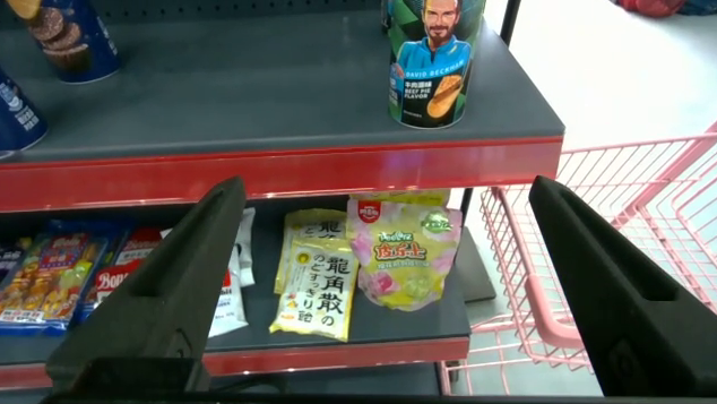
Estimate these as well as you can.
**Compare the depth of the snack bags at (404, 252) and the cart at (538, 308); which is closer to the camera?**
the cart

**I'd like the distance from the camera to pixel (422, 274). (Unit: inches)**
about 24.2in

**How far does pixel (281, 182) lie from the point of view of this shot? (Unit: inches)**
about 11.9in

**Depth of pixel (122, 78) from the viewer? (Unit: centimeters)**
about 38.9cm

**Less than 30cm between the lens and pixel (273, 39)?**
nope

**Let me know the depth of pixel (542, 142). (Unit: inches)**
about 12.2in

